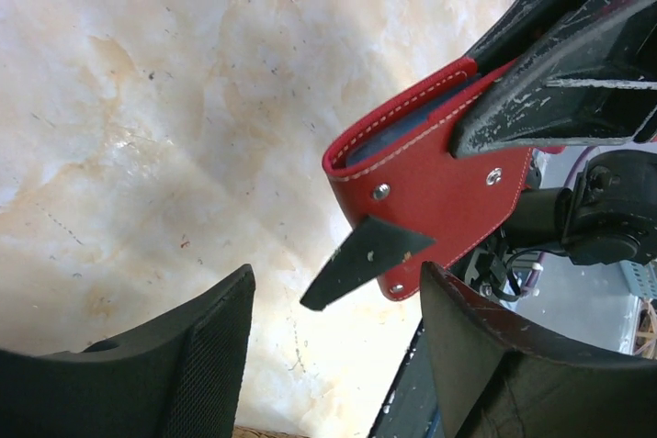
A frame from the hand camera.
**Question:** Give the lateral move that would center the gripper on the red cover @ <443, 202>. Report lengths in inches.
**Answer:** right: 1.6in

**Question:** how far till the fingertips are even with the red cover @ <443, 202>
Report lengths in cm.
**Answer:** ~2.4cm

